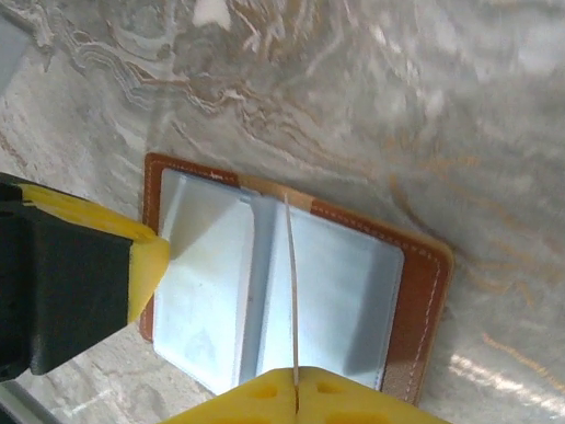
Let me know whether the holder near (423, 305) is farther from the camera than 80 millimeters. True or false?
true
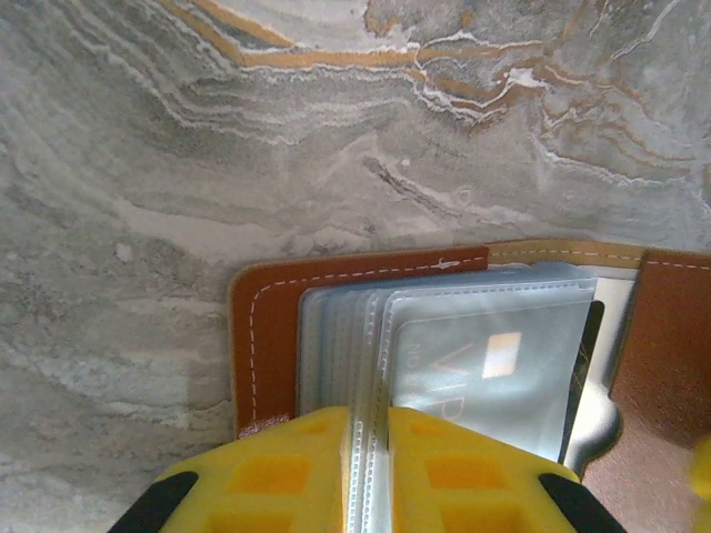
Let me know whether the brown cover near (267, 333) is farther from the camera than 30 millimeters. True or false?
true
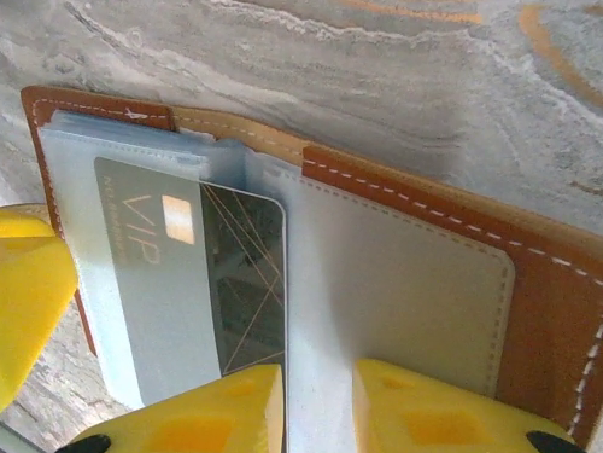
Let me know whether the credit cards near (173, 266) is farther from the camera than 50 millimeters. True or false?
true
